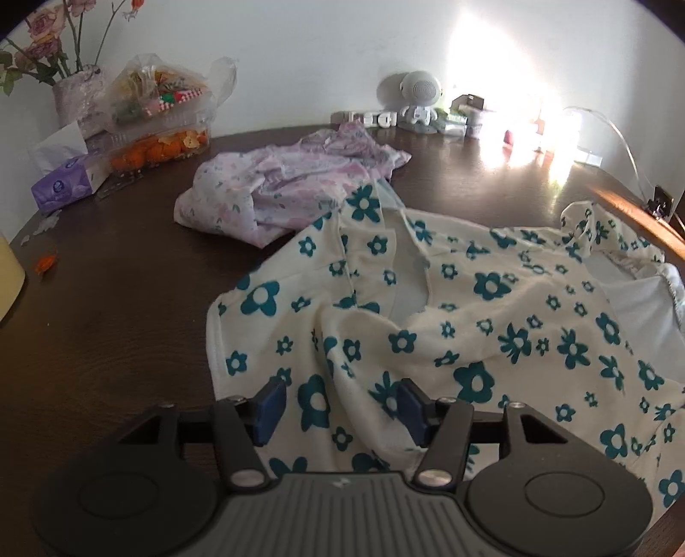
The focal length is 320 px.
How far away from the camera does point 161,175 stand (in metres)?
0.414

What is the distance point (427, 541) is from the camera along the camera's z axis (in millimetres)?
42

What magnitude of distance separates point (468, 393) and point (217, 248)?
0.239 meters

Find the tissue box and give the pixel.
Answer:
(71,182)

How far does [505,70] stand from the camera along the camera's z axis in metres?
0.506

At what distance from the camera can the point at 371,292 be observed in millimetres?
224

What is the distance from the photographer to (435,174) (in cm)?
39.8

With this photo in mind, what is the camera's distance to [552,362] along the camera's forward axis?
18.5 centimetres

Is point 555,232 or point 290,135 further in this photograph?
point 290,135

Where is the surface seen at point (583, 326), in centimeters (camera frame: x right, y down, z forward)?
(19.4, 1.3, 20.1)

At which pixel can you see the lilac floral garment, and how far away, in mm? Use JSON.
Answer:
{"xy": [283, 189], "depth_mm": 261}

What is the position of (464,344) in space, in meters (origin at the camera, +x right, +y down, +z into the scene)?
(0.077, 0.022, 0.190)

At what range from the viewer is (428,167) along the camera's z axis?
0.418 meters

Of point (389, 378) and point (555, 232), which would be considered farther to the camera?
point (555, 232)

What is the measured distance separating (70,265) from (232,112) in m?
0.441

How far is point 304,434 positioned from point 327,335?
0.058 m

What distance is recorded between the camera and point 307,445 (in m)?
0.149

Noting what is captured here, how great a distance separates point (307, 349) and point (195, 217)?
17.3 centimetres

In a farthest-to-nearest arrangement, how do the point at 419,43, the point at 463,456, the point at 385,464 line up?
the point at 419,43 > the point at 385,464 > the point at 463,456
